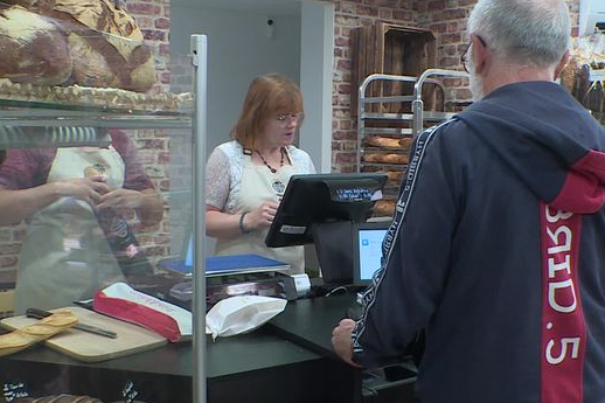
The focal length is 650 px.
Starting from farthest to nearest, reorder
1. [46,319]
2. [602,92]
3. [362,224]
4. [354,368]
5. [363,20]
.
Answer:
[363,20] → [602,92] → [362,224] → [354,368] → [46,319]

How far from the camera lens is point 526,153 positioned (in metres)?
1.19

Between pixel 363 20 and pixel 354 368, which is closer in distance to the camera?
pixel 354 368

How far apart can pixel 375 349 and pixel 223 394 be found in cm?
41

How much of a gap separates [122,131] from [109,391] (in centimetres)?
43

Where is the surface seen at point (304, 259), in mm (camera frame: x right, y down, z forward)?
(8, 249, 2780)

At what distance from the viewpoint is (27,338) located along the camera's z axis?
1.01 m

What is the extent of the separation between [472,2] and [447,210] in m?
3.90

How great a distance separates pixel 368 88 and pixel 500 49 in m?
3.57

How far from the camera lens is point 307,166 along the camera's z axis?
9.41 ft

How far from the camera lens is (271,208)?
8.04ft

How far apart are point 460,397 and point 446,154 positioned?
473 mm

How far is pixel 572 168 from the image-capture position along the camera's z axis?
3.92ft

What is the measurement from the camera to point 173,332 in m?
1.17

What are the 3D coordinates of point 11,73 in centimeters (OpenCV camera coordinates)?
(-39, -17, 87)

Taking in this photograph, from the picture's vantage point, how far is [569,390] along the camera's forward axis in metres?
1.25

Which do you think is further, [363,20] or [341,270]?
[363,20]

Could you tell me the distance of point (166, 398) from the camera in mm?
1151

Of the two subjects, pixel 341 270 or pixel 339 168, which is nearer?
pixel 341 270

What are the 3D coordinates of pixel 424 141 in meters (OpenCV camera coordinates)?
(0.24, -0.11, 1.25)

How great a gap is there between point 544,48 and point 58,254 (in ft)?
3.19

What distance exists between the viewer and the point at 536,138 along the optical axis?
3.86 ft

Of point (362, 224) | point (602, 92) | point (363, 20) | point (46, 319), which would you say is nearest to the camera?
point (46, 319)
